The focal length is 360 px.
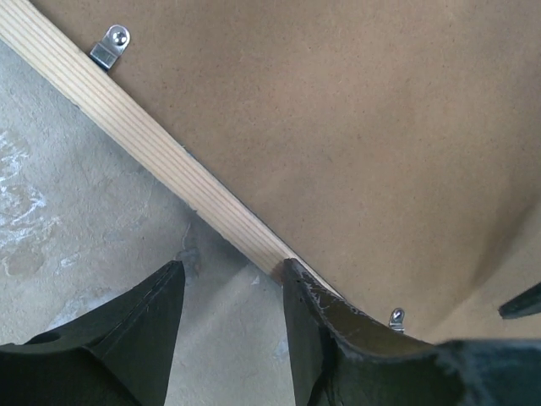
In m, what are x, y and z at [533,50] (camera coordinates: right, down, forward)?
(0.131, -0.076, 0.187)

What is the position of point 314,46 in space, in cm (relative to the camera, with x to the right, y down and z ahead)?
(1.7, -6.3, 14.7)

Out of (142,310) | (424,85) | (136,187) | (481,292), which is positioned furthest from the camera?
(481,292)

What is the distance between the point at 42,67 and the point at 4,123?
0.03 metres

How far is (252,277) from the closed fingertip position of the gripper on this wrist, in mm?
24

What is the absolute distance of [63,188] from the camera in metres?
0.14

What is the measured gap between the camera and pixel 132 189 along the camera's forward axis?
0.14 metres

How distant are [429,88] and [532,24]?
69mm

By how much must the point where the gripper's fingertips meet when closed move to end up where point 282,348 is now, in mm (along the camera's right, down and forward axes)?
(21, 47, 35)

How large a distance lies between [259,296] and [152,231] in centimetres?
5.9

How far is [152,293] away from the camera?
0.336ft

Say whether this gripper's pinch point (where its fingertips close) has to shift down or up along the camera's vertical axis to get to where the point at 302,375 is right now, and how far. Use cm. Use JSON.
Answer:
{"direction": "down", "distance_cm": 2.1}

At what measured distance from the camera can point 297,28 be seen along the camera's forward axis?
14.3 cm

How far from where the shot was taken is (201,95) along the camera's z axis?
0.456ft

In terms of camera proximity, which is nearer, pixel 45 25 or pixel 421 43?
pixel 45 25

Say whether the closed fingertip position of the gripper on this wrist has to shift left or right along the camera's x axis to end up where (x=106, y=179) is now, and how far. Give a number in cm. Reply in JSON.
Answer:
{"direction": "left", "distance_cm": 5.0}

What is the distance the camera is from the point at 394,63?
6.29 inches

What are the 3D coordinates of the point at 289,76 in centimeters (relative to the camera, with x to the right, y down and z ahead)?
(0.7, -5.1, 14.7)

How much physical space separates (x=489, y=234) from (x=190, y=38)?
17.9cm

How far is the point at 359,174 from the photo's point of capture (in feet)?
0.55

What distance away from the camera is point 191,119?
14.0 cm

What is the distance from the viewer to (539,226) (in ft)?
0.69

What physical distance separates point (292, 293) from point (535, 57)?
177 millimetres

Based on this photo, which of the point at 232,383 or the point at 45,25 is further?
the point at 232,383

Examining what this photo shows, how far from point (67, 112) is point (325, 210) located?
11.2 cm

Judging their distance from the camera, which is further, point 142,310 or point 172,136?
point 172,136

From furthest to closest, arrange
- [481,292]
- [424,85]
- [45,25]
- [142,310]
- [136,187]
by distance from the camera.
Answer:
[481,292] → [424,85] → [136,187] → [45,25] → [142,310]
